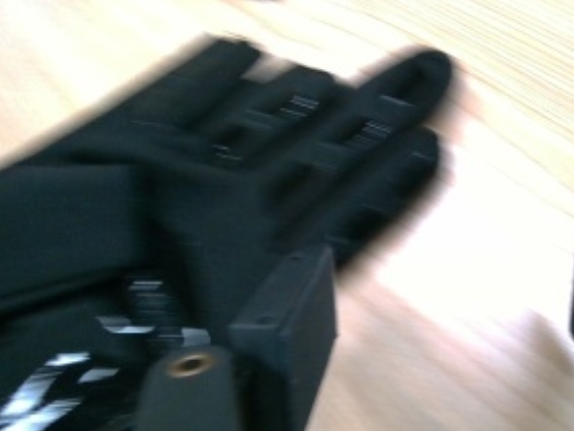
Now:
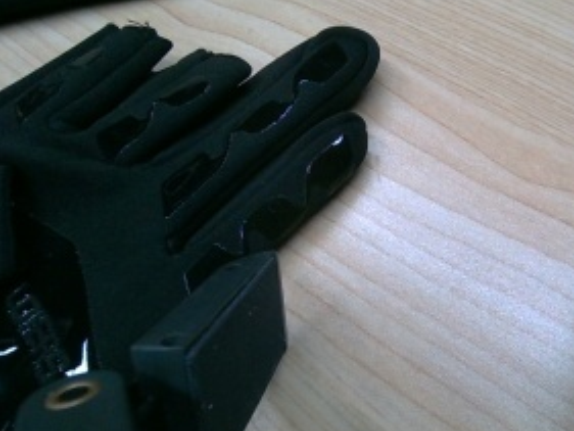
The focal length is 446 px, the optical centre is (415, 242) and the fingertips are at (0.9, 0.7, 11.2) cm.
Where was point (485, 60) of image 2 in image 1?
[555, 84]
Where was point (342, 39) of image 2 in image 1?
[419, 58]
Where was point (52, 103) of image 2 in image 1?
[167, 109]
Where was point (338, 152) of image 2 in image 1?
[414, 165]
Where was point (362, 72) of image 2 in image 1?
[437, 90]
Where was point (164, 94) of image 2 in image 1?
[266, 105]
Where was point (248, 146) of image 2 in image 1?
[336, 155]
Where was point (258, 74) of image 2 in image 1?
[345, 89]
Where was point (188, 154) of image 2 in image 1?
[286, 161]
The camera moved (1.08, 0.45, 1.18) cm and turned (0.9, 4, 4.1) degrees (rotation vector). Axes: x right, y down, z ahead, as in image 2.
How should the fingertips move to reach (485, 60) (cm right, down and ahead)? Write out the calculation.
Match in image 1: (555, 84)
Lens distortion: small
With the camera's turn undone = (555, 84) rotated by (-0.9, -4, -4.1) degrees = (510, 86)
Shift in y = 86 − 60 = 26 px
Pixels from centre = 86 − 242 = -156 px
Depth = (focal length × move down − pixels from centre × move ahead) ÷ shift = (446 × 0.45 − (-156) × 1.18) ÷ 26 = (200.7 − (-184.08)) ÷ 26 = 384.78 ÷ 26 = 14.8 cm
Right of the camera = (x − centre x) × depth ÷ focal length = (485 − 415) × 14.8 ÷ 446 = 2.3 cm
Down from the camera = (y − centre y) × depth ÷ focal length = (60 − 242) × 14.8 ÷ 446 = -6.0 cm
Offset = (right, down, depth) − fingertips = (2.3, -6.0, 14.8) − (0.9, 0.7, 11.2) = (1.4, -6.7, 3.6) cm
Would closing now pinch that exact spot? no
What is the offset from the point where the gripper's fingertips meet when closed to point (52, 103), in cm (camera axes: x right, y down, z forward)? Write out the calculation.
Match in image 1: (167, 109)
Lens distortion: small
With the camera's turn undone = (167, 109) rotated by (-0.9, -4, -4.1) degrees = (117, 131)
Shift in x = 117 − 52 = 65 px
Pixels from centre = 117 − 415 = -298 px
Depth = (focal length × move right − pixels from centre × move ahead) ÷ shift = (446 × 1.08 − (-298) × 1.18) ÷ 65 = (481.68 − (-351.64)) ÷ 65 = 833.32 ÷ 65 = 12.8 cm
Right of the camera ≈ -10.6 cm
Down from the camera ≈ -4.1 cm
Offset = (right, down, depth) − fingertips = (-10.6, -4.1, 12.8) − (0.9, 0.7, 11.2) = (-11.5, -4.8, 1.6) cm
Would closing now pinch that exact spot? no
